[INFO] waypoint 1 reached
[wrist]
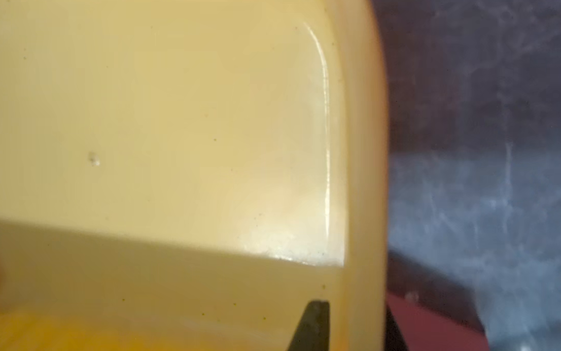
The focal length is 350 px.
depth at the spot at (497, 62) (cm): 10.8
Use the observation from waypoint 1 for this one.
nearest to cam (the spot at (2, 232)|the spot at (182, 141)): spot at (182, 141)
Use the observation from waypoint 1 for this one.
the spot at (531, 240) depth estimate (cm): 11.9
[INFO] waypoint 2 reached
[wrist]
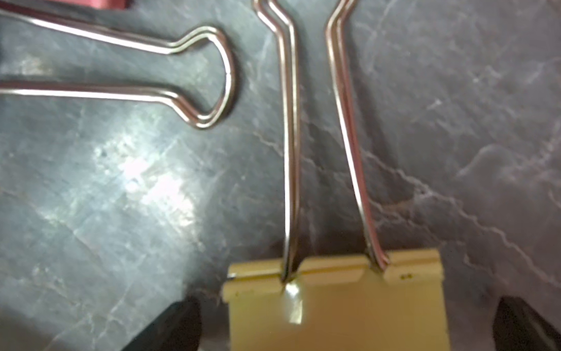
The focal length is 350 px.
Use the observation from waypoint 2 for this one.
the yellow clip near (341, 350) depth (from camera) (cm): 8.3
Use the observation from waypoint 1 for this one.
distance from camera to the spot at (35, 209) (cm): 18.5
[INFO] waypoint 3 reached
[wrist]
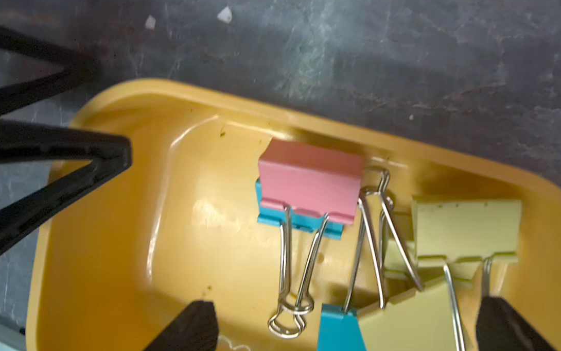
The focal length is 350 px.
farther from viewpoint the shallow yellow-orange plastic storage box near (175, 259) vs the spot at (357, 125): shallow yellow-orange plastic storage box near (175, 259)
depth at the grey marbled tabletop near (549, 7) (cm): 16.1
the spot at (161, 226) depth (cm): 24.4
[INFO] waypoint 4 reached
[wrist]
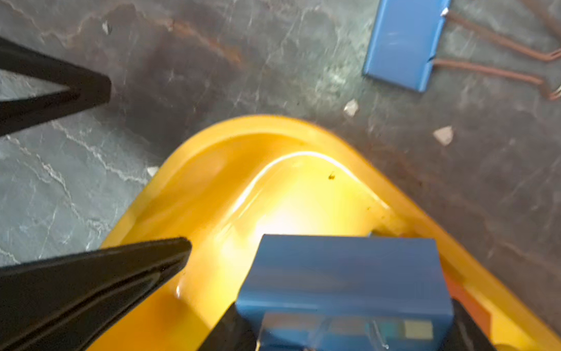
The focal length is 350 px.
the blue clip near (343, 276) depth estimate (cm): 9.0
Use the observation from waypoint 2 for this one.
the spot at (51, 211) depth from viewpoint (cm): 10.6
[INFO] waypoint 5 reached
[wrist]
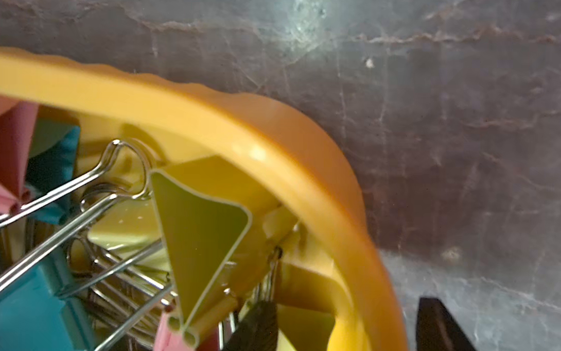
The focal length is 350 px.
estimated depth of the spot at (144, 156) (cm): 13.2
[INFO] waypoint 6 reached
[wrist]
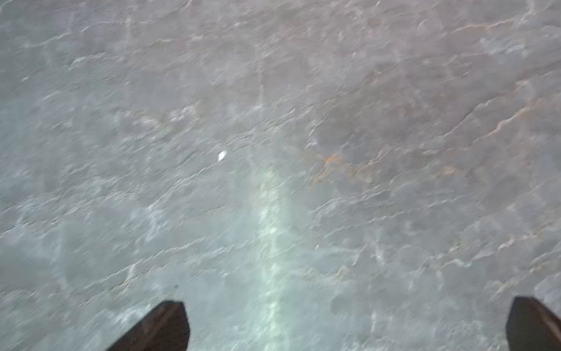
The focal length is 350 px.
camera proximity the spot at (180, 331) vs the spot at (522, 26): spot at (180, 331)
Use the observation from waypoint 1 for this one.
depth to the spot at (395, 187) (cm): 13.3
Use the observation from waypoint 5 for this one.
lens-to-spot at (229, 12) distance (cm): 11.5
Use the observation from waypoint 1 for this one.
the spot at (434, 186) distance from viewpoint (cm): 12.8
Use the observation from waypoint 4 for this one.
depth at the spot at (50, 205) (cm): 23.8
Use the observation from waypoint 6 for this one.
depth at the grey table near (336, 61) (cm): 32.4
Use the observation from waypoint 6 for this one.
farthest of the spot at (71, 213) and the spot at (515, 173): spot at (71, 213)
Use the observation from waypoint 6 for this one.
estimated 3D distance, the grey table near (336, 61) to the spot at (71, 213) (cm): 26.5
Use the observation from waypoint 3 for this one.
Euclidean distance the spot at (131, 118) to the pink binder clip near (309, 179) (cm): 9.5
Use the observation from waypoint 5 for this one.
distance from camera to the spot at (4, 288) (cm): 12.8
